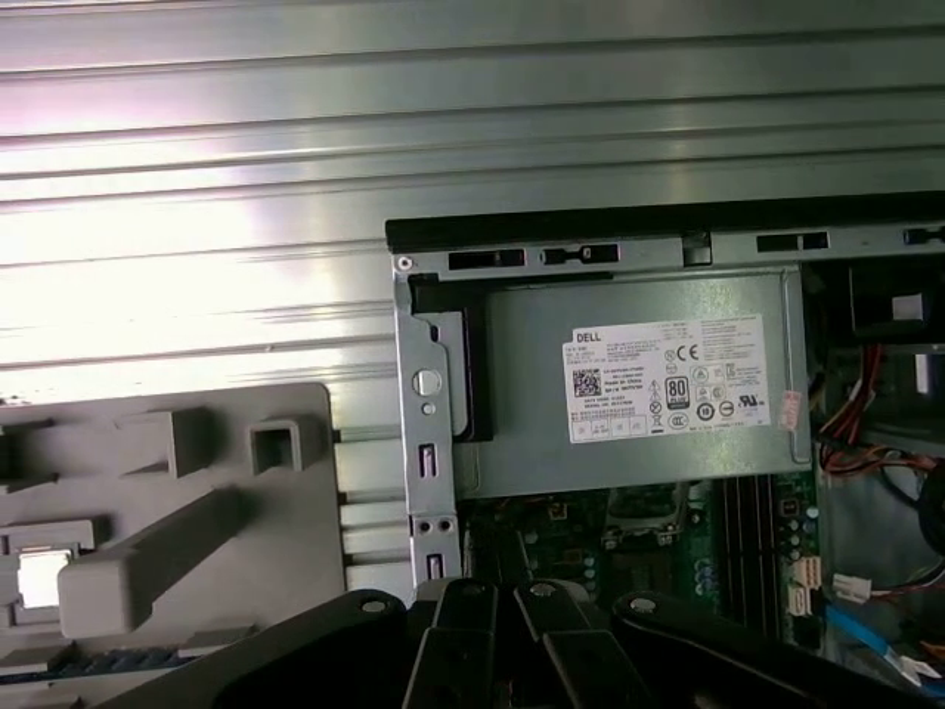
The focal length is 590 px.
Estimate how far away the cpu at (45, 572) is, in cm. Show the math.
Physical size ≈ 3.5 cm
Edges: (45, 550), (45, 607)
Apparent size = 607 - 550 = 57 px
Distance from the camera = focal length × physical size / apparent size = 590 × 3.5 / 57 = 36.2 cm
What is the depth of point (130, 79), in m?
0.364
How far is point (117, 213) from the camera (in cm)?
36.5
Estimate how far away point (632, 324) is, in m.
0.218
